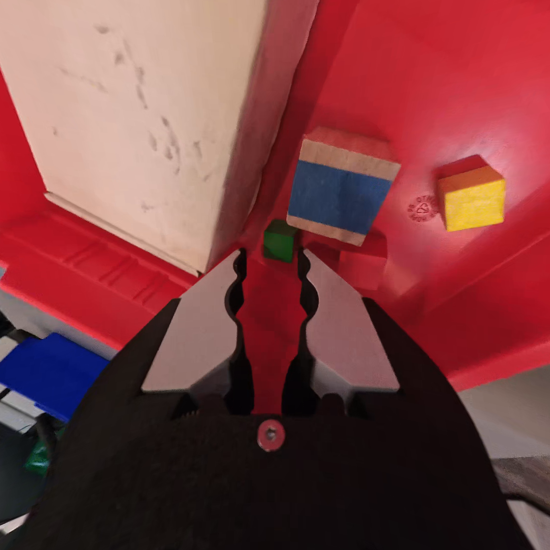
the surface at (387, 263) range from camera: 154 millimeters
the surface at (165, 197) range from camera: 111 millimeters
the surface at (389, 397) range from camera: 61 millimeters
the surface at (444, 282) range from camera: 149 millimeters
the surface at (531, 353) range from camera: 102 millimeters
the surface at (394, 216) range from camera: 134 millimeters
